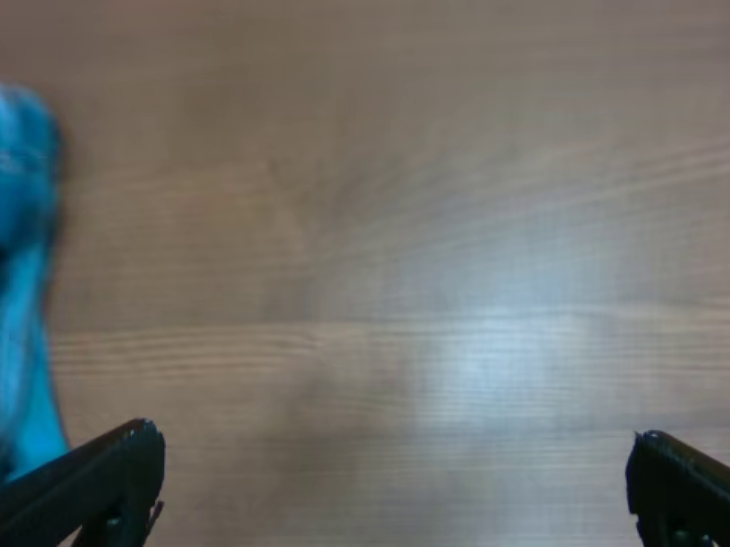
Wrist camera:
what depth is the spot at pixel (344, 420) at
It's about 32.3 cm away.
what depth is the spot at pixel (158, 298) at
It's about 35.8 cm away.
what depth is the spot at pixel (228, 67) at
It's about 39.7 cm away.
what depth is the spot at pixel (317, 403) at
It's about 32.8 cm away.
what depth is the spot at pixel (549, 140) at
It's about 35.3 cm away.
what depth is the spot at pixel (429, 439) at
It's about 31.4 cm away.
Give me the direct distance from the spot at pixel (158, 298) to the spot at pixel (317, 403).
They're about 13.5 cm apart.
